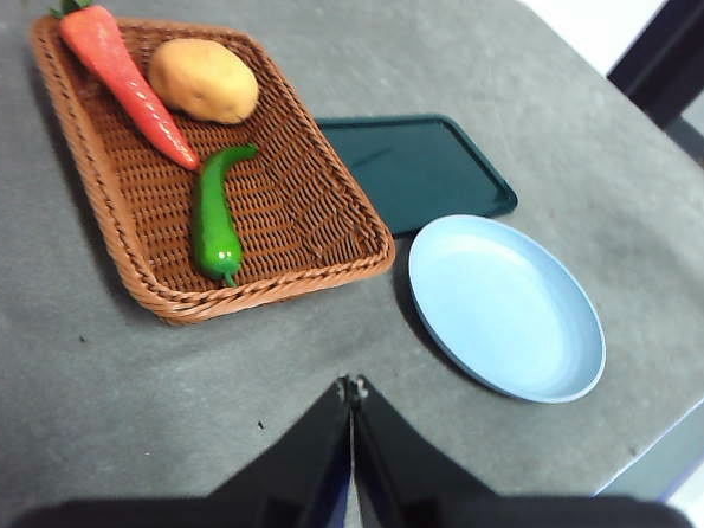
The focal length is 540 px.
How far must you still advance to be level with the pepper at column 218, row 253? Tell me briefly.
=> 232 millimeters forward.
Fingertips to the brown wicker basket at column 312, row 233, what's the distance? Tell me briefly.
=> Estimated at 318 millimeters.
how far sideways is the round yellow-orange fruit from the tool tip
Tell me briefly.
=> Just about 125 millimeters left.
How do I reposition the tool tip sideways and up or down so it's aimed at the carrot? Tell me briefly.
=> That's 193 millimeters left and 108 millimeters up.
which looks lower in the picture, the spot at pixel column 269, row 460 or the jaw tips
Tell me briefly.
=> In the picture, the spot at pixel column 269, row 460 appears lower than the jaw tips.
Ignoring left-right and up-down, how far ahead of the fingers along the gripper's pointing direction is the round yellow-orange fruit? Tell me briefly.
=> Around 351 millimeters to go.
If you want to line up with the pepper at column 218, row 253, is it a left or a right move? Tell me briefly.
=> Going by the photo, left.
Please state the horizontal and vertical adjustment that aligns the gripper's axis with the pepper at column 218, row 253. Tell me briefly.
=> It's 90 millimeters left and 36 millimeters down.
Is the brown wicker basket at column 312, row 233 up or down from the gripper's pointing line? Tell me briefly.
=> The gripper should go down.
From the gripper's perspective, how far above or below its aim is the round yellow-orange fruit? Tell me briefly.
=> Go 77 millimeters up.
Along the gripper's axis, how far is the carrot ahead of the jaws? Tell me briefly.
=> It's 321 millimeters.
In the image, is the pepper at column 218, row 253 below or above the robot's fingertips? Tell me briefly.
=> The pepper at column 218, row 253 appears above the robot's fingertips in the image.
